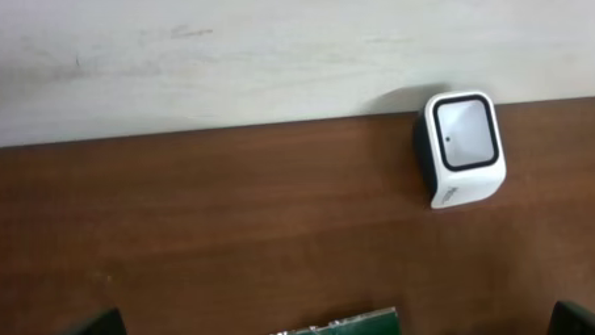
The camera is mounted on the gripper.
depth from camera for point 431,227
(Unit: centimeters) Depth: 51.6 cm.
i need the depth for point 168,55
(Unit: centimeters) It's roughly 43.0 cm from the lens.
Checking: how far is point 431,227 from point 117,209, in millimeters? I'd say 375 mm.
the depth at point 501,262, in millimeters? Approximately 499 mm.
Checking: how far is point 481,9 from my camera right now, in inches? It's about 16.2 in away.
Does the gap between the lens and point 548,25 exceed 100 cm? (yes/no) No
